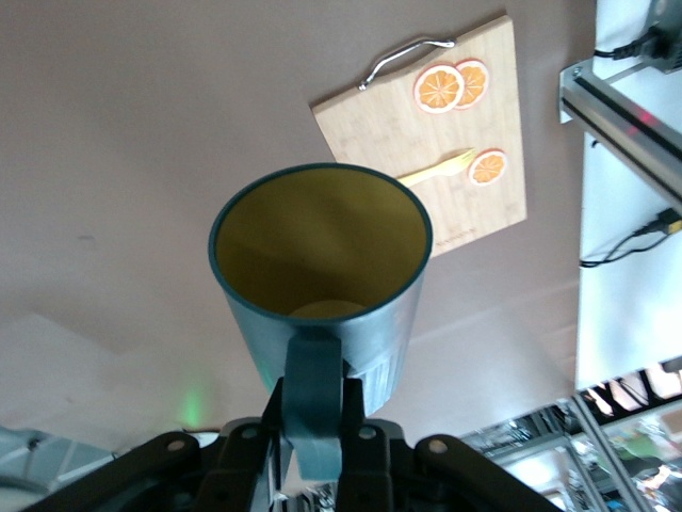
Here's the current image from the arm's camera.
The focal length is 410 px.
1. The bamboo cutting board near <489, 203> — depth? Don't guess: give 'unknown' if it isn't shown.
roughly 25.0 inches
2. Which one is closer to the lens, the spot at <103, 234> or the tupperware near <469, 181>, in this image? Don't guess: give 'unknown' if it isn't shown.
unknown
